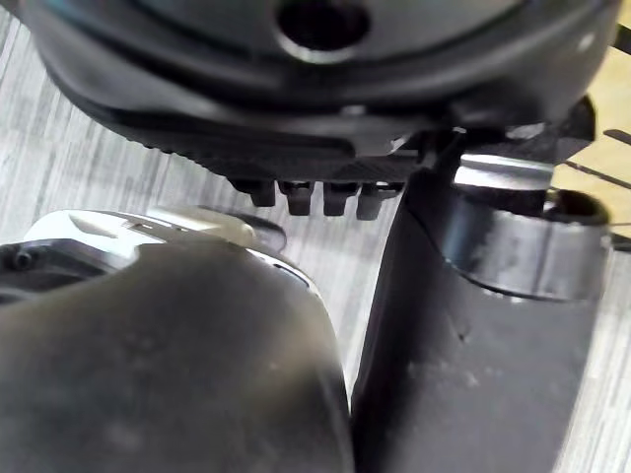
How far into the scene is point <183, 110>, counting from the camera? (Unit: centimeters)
5.1 centimetres

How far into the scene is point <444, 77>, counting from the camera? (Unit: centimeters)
4.3 centimetres

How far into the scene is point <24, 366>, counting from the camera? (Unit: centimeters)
5.4 centimetres

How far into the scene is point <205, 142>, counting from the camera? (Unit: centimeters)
6.0 centimetres

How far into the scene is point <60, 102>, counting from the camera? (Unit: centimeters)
55.5 centimetres

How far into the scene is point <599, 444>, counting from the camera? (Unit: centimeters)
80.7 centimetres

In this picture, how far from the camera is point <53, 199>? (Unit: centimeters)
57.2 centimetres

